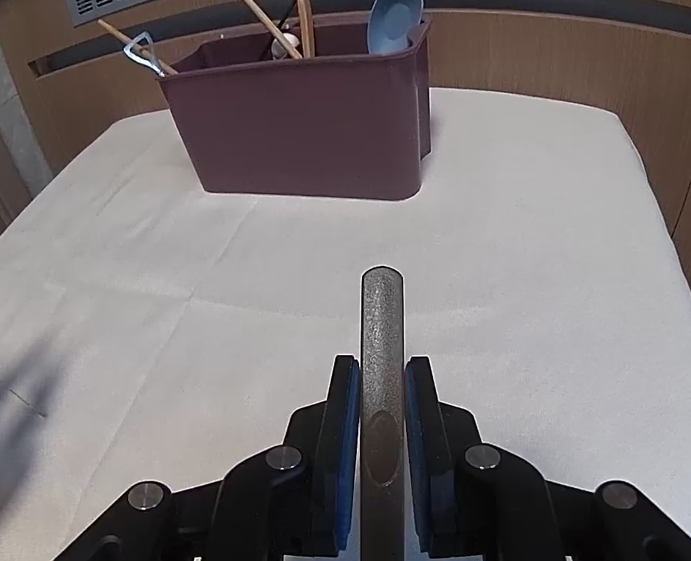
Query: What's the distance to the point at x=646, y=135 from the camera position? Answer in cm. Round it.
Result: approximately 36 cm
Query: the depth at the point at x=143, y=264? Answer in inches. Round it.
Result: approximately 12 in
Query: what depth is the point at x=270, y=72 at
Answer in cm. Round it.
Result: approximately 25 cm
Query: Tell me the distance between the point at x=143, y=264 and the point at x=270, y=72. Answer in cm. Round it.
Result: approximately 16 cm
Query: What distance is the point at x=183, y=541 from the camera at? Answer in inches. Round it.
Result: approximately 3 in
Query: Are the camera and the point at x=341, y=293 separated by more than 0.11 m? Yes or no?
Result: yes
